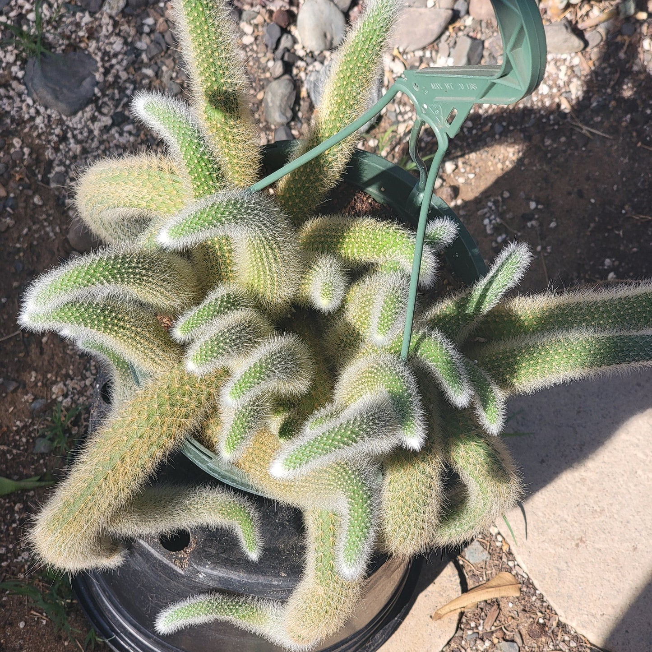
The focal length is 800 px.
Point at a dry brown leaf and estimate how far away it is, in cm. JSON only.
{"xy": [482, 594], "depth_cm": 86.5}
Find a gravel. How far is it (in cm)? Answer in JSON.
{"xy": [420, 27], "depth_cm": 95.6}
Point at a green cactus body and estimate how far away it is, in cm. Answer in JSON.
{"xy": [118, 468], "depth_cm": 61.4}
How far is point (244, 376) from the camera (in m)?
0.59
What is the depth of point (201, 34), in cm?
62.7
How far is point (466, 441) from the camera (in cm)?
64.4
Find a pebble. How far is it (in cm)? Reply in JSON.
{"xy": [62, 80], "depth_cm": 93.7}
